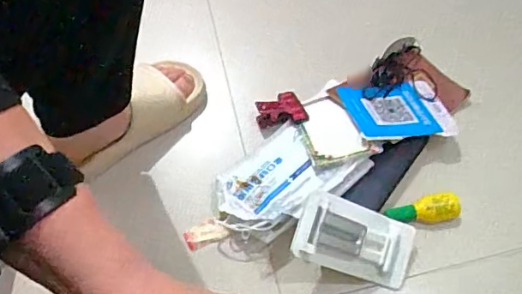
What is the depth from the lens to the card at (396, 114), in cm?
70.3
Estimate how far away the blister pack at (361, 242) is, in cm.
58.3
